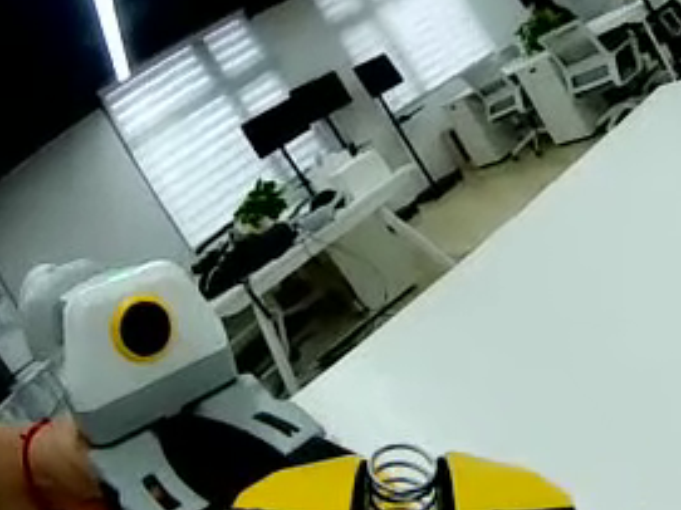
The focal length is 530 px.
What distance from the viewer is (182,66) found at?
4.543 m

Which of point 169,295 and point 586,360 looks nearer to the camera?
point 169,295

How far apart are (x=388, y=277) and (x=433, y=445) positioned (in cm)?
269.6

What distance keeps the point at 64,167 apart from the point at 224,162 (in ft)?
5.022

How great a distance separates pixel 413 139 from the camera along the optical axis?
504.5cm

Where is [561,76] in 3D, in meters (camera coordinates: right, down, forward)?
(1.599, -1.295, 3.457)

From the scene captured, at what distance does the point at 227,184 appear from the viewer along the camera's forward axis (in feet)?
15.341

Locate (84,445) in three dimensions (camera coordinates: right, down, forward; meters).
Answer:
(-0.125, 0.093, 0.222)

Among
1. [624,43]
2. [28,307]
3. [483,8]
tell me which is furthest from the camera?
[483,8]

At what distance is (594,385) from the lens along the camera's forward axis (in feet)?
1.357

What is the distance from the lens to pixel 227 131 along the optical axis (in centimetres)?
466.4

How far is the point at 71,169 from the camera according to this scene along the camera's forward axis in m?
4.344

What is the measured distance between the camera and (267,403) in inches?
8.59

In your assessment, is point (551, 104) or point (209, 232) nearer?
point (551, 104)

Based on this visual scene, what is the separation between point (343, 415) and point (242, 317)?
1.723m

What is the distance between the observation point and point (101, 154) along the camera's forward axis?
4.409 metres

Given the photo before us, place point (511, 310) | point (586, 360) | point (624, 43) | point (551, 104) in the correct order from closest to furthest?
point (586, 360)
point (511, 310)
point (624, 43)
point (551, 104)

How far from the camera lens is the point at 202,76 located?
460.0 centimetres

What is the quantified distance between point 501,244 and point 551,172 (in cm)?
309.1

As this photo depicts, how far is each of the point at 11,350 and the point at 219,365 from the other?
3344mm

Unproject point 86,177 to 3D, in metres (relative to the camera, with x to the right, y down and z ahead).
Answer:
(-2.317, -0.653, 4.375)

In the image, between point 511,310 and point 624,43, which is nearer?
point 511,310

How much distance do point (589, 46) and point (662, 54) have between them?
0.559 metres
